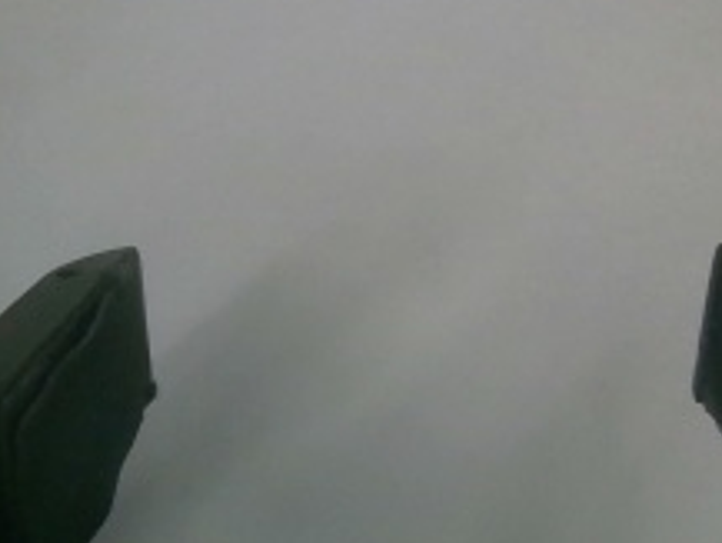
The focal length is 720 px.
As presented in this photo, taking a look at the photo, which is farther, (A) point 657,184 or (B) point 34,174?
(A) point 657,184

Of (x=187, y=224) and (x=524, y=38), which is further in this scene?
(x=524, y=38)

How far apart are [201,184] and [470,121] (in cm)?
6.2

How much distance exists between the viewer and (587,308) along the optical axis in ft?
0.52

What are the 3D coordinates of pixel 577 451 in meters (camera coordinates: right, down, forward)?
(0.045, 0.037, 0.152)

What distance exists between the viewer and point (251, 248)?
145mm

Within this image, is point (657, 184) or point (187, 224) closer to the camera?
point (187, 224)

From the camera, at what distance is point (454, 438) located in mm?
147

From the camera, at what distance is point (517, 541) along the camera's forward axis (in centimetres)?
14.5

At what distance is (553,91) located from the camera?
169mm

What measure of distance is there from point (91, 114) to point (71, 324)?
0.257ft

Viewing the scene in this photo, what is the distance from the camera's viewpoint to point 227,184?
146 millimetres

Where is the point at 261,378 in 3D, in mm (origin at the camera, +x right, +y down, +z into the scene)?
(-19, 20, 140)

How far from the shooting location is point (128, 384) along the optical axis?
90 millimetres

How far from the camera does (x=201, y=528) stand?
133 millimetres

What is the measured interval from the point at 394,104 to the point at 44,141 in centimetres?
7.3

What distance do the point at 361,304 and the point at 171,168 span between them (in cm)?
4.7

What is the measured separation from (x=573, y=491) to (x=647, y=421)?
2.3cm

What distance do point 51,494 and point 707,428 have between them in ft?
0.45

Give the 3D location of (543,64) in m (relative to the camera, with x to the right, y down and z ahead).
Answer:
(0.043, -0.049, 0.169)

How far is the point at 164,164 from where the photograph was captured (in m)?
0.14
